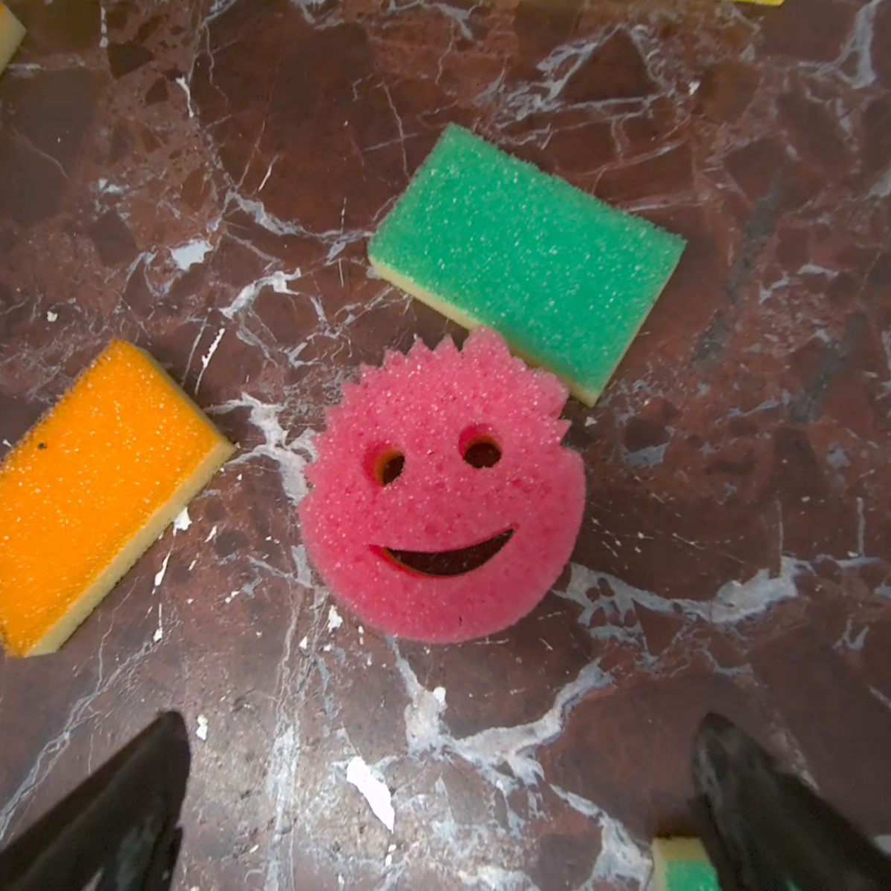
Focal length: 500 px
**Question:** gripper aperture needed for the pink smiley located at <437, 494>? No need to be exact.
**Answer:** Approximately 4 in.

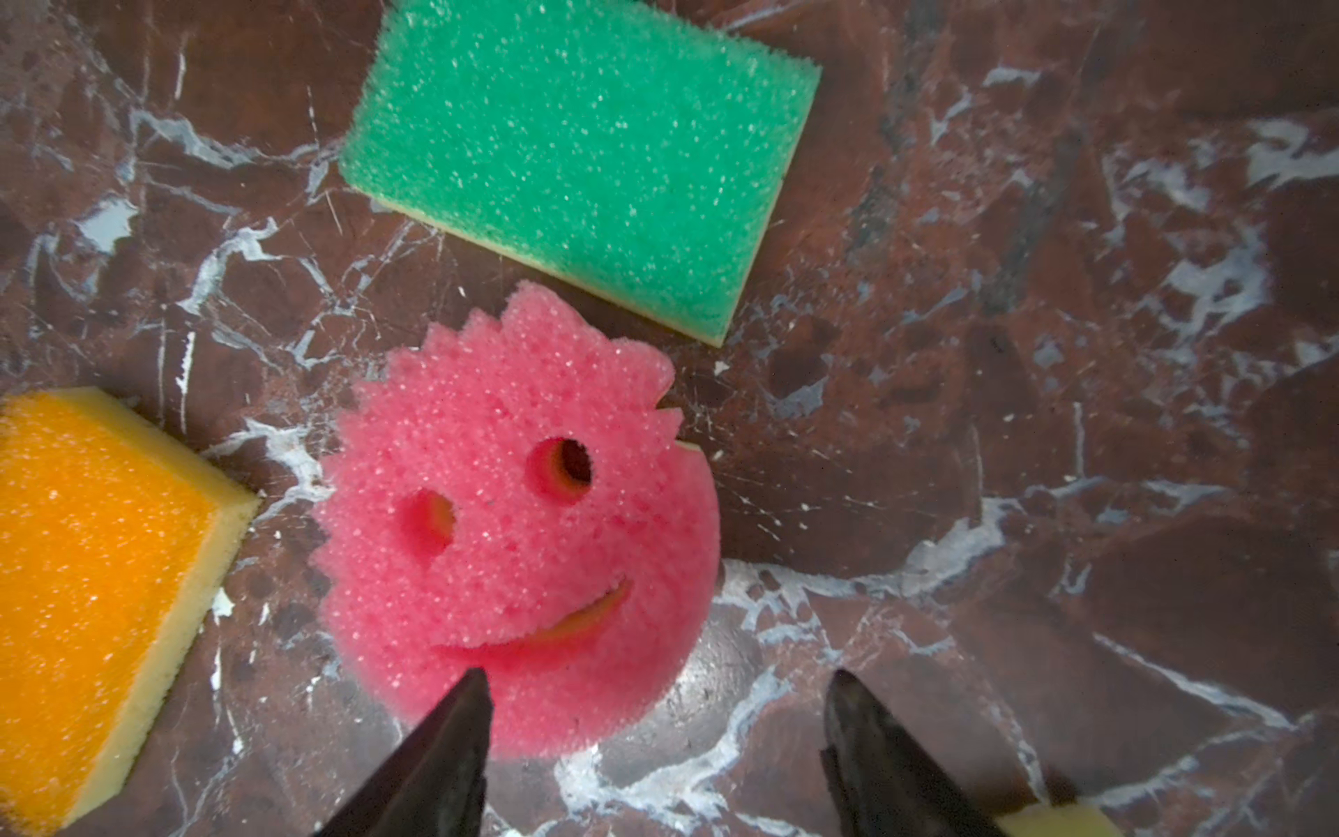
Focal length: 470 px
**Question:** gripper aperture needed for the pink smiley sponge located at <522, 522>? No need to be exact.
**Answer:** Approximately 4 in.

